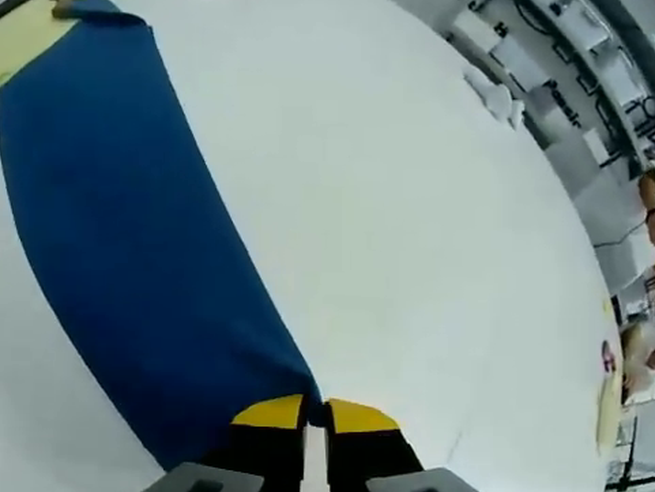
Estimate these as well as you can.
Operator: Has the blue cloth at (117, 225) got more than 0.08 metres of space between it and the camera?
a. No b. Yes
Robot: b
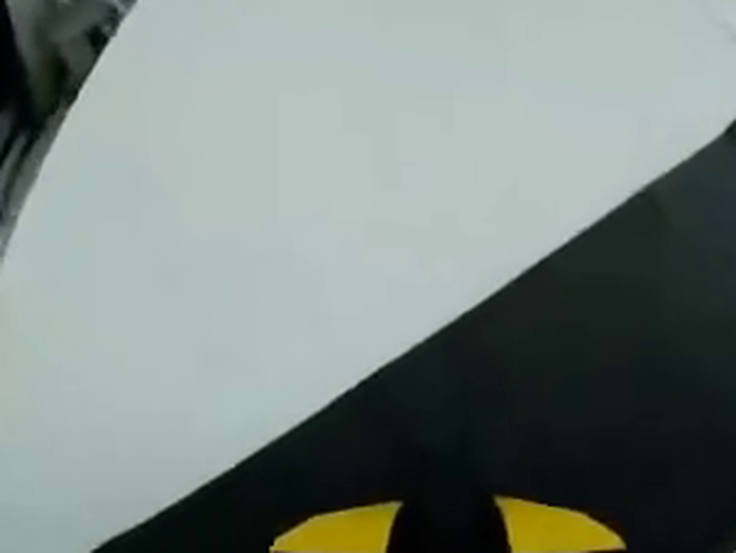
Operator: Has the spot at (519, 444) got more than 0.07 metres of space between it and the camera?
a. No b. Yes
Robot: b
